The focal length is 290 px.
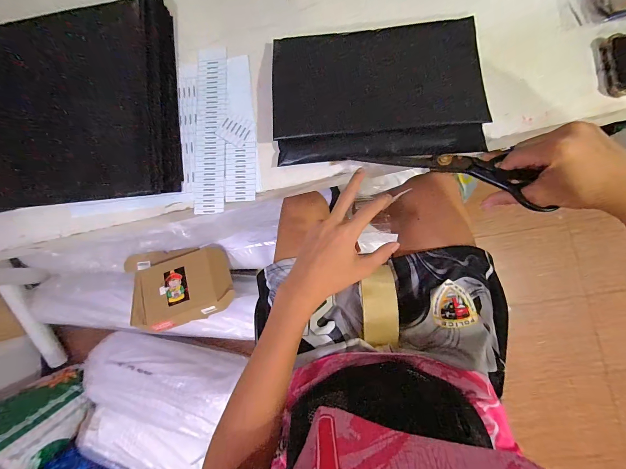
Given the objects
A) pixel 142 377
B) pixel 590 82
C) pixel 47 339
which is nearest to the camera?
pixel 590 82

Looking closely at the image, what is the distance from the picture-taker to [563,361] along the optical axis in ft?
3.85

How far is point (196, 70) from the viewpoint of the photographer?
0.43 metres

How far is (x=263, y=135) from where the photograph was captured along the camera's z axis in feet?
1.37

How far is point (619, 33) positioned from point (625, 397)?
4.391 ft

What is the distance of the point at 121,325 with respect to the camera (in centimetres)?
124.5

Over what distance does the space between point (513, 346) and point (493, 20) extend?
4.337 feet

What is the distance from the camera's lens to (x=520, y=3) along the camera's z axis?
388 mm

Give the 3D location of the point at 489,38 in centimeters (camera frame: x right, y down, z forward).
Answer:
(23.5, -26.2, 38.2)

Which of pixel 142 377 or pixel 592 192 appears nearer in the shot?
pixel 592 192

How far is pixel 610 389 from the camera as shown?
1091 millimetres

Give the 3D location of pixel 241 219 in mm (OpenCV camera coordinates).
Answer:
(-259, -55, 1038)

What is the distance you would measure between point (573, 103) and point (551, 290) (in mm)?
1133

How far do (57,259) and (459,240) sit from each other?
54.44 inches

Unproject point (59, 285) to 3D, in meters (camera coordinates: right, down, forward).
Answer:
(-0.984, 0.197, 1.104)

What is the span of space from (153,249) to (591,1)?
1.26 m

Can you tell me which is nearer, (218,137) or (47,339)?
(218,137)

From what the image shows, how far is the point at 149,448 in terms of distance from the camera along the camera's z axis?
3.559ft

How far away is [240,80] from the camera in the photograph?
423mm

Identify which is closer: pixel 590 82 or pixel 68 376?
pixel 590 82

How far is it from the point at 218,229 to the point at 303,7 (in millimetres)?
789

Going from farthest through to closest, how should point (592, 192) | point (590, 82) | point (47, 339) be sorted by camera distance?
point (47, 339), point (590, 82), point (592, 192)

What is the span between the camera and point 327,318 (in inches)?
17.36
